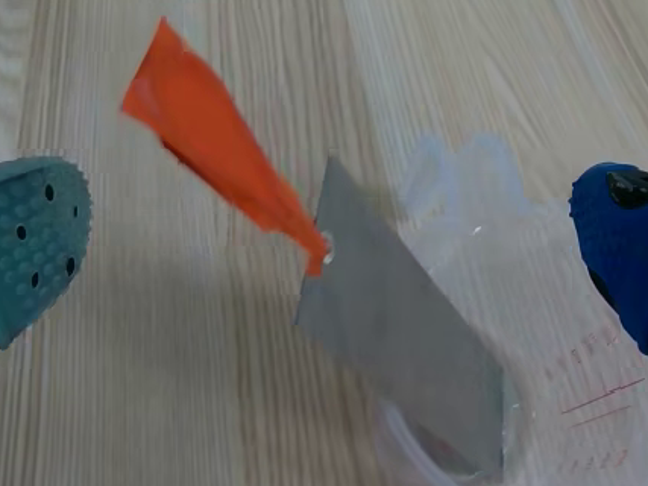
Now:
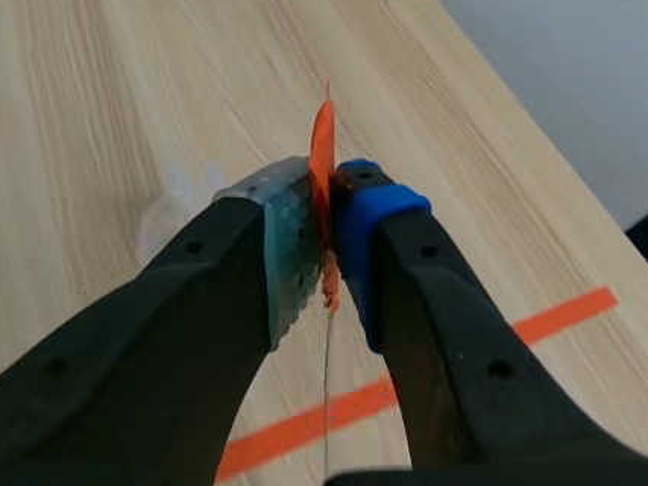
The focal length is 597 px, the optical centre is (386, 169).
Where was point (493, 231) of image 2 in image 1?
out of view
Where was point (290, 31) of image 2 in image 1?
out of view
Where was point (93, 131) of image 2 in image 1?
[285, 59]
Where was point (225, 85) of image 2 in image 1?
[480, 15]
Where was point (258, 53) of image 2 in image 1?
out of view
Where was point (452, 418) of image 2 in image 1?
on the gripper
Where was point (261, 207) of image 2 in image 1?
on the gripper
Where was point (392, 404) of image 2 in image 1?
out of view
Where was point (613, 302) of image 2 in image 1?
out of view
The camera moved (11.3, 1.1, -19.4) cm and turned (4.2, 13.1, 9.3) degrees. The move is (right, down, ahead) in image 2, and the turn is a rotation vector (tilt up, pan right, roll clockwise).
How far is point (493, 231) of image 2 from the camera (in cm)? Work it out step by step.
Match in image 1: out of view, so can't triangulate
Estimated depth ≈ 54.1 cm
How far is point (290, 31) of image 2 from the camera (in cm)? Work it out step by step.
Match in image 1: out of view, so can't triangulate
Estimated depth ≈ 64.6 cm
